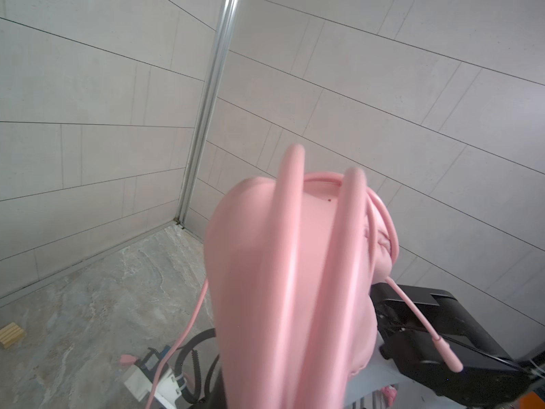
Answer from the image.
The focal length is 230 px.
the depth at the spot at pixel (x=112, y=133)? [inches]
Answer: 19.1
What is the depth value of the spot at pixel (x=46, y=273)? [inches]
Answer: 18.4
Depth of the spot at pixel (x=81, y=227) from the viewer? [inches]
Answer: 20.0
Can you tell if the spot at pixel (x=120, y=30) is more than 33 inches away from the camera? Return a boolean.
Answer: False
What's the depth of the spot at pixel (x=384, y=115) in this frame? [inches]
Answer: 23.3
